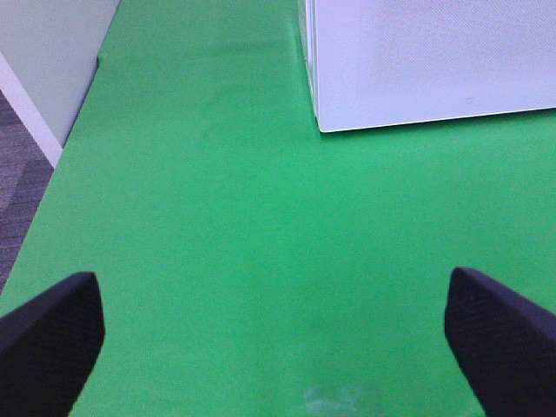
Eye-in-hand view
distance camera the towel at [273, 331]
I can't tell, because I don't see any towel.
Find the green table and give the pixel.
[243, 225]
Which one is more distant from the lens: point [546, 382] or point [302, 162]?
Checking point [546, 382] against point [302, 162], the farther from the camera turns out to be point [302, 162].
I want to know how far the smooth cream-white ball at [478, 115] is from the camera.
I can't answer that: there isn't a smooth cream-white ball in the photo.
